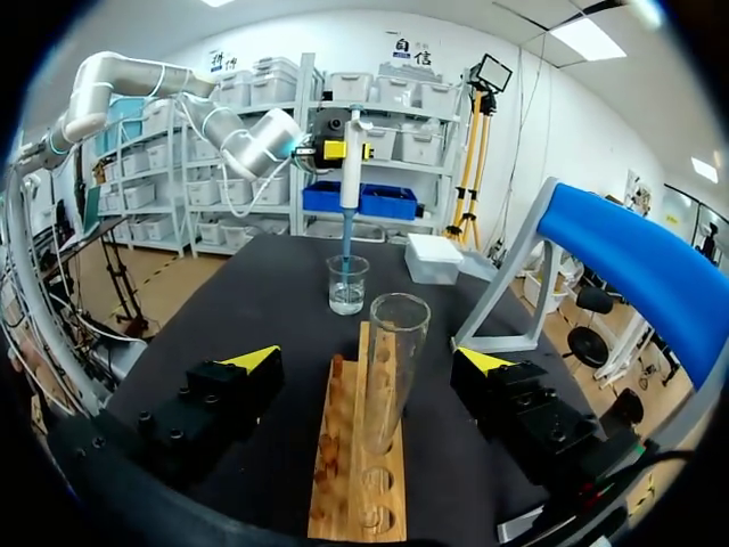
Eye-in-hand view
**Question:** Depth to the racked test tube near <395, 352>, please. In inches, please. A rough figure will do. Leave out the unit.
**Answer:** 3

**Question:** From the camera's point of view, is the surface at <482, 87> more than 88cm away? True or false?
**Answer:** True

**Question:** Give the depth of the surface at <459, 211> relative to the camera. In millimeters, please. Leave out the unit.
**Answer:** 1625

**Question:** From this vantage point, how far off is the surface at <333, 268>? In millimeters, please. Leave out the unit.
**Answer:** 388

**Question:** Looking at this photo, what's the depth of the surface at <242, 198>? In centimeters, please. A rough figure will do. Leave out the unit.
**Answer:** 177

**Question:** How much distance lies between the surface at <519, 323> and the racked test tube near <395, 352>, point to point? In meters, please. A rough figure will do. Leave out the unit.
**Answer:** 0.44

